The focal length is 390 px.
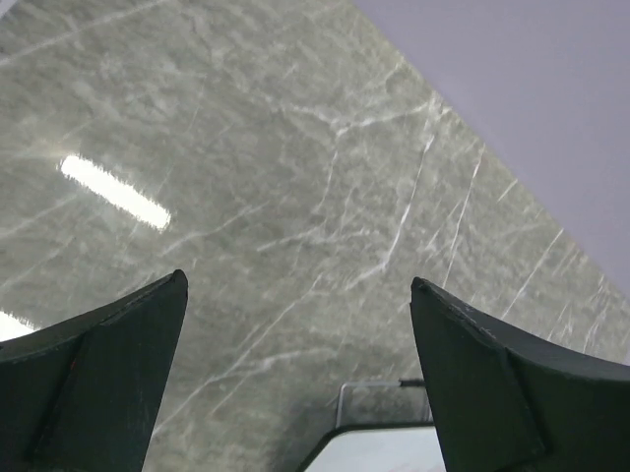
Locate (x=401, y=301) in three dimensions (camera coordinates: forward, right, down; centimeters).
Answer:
(52.6, 12.0, 8.6)

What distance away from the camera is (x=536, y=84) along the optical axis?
0.47 metres

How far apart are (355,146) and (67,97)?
0.32 meters

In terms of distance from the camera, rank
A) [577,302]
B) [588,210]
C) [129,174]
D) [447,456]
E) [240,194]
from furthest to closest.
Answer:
1. [577,302]
2. [588,210]
3. [240,194]
4. [129,174]
5. [447,456]

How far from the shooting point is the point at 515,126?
54.3 cm

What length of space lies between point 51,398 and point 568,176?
0.68 meters

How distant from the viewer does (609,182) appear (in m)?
0.55

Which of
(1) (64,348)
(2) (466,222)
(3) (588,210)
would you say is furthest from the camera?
(3) (588,210)

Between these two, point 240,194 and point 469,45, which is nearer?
point 240,194

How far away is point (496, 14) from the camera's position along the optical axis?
42.1cm

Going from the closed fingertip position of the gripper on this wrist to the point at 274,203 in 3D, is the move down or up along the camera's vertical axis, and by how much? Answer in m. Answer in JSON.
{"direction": "up", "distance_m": 0.059}

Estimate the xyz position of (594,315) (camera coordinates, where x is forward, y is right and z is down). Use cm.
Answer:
(73.1, 53.8, 14.7)

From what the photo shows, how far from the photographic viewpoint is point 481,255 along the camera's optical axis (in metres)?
0.59

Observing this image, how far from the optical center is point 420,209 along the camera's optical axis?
541mm

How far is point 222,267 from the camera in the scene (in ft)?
1.38

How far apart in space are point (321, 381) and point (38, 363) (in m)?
0.43

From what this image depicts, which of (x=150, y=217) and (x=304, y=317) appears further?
(x=304, y=317)

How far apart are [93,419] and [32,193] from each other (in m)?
0.34

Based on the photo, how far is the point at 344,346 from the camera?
486mm

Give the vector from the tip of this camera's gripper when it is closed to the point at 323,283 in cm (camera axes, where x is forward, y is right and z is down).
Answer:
(32.4, 1.8, 3.8)

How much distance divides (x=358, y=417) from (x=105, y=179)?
16.06 inches

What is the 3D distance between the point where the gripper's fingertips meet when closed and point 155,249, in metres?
0.28

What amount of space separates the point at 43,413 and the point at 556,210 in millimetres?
758

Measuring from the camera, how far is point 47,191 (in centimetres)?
34.9

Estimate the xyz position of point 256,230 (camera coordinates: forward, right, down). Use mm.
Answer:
(436, -65, -9)

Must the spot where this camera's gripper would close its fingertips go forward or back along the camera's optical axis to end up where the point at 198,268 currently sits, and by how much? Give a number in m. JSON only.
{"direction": "forward", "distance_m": 0.259}
